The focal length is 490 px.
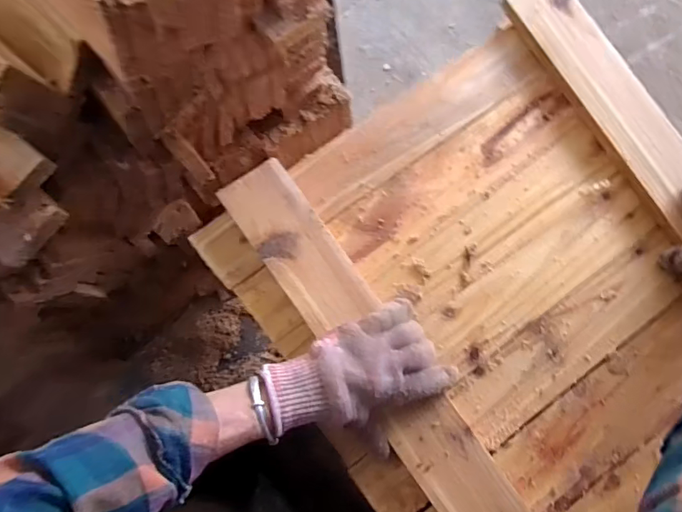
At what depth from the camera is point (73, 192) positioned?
0.606m

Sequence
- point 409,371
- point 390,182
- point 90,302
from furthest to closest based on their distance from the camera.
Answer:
1. point 90,302
2. point 390,182
3. point 409,371

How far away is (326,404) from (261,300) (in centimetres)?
13.9

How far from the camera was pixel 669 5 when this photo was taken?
1.586m

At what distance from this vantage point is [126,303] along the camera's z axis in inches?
34.29

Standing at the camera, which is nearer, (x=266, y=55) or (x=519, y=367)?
(x=519, y=367)

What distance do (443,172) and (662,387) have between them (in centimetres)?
32.3

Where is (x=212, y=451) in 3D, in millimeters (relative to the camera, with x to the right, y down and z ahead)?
(-97, 152, 377)

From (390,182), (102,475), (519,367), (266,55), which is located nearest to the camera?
(102,475)

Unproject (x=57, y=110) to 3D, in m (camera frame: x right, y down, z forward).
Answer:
(-0.268, -0.135, 0.528)

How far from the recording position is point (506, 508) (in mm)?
421

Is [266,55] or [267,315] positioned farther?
[266,55]

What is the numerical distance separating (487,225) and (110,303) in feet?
2.037

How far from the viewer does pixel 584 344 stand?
47.4 cm

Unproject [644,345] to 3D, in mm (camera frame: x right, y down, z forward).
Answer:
(318, 94, 466)

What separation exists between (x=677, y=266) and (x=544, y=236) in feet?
0.459

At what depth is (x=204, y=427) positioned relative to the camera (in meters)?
0.376

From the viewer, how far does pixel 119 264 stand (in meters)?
0.735

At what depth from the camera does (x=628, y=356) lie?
466mm

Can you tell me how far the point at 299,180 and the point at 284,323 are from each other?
15.5 cm

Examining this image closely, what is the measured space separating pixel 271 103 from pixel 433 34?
3.538 feet

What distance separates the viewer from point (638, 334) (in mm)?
472
